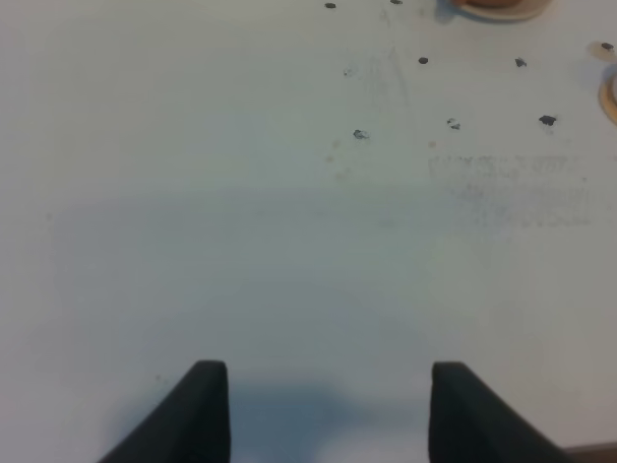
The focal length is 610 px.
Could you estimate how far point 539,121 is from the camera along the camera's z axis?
43.9 centimetres

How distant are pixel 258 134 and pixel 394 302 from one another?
147 mm

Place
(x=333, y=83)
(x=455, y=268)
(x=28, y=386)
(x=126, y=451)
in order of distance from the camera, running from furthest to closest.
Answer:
(x=333, y=83)
(x=455, y=268)
(x=28, y=386)
(x=126, y=451)

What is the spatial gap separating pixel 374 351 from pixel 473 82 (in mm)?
228

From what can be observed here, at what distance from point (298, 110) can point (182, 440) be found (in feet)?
1.174

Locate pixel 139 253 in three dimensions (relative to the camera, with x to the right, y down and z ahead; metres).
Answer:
(-0.098, 0.013, 0.361)

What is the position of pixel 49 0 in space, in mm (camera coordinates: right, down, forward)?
(-194, -173, 470)

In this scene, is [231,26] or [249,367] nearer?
[249,367]

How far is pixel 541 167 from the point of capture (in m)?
0.417

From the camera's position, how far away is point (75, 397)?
31.6cm

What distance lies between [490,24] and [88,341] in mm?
379

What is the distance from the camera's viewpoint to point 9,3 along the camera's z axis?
466mm

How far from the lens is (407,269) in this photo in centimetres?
36.8

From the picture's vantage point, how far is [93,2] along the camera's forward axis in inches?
18.59

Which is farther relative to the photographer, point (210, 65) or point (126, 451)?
point (210, 65)

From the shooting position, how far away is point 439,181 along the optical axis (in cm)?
40.5

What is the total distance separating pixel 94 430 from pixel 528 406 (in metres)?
0.223

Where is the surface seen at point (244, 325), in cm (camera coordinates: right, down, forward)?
(-3.5, 5.2, 34.3)

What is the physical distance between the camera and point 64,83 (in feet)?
1.397

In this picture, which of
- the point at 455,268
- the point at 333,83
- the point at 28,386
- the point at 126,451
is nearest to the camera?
the point at 126,451

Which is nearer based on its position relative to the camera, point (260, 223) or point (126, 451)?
point (126, 451)

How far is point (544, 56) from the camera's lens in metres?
0.476

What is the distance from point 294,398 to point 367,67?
25.2 centimetres
